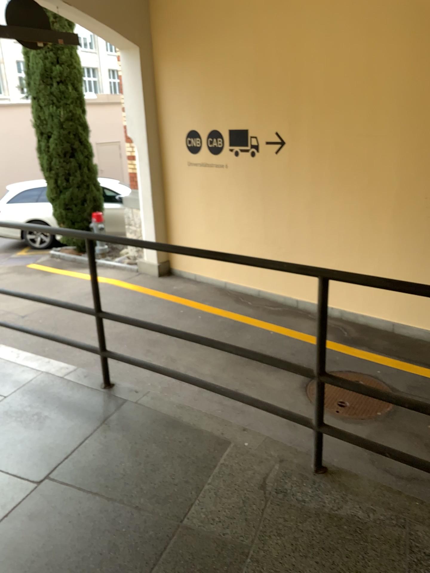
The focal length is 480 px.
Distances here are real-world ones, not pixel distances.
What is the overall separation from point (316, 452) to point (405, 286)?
33.1 inches

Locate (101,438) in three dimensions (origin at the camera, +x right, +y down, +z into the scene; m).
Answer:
(-0.56, 0.79, 2.38)

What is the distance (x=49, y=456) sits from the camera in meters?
2.27

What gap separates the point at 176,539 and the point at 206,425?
71 centimetres

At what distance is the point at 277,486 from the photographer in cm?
204

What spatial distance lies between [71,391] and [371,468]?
2.01 meters

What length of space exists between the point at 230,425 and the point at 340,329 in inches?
107

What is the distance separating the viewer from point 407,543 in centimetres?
176

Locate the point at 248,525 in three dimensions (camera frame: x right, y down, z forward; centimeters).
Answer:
(13, 95, 185)

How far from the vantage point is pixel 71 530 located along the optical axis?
1.86m

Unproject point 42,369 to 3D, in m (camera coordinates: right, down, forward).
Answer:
(-1.10, 0.57, 3.08)

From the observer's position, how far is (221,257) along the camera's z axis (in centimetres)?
224

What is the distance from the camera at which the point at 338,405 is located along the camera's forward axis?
4012 millimetres

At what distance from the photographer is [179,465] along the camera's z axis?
2.18 meters

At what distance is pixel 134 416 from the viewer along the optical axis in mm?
2543

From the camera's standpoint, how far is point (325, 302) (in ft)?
6.01

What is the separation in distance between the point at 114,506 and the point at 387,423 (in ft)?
8.61
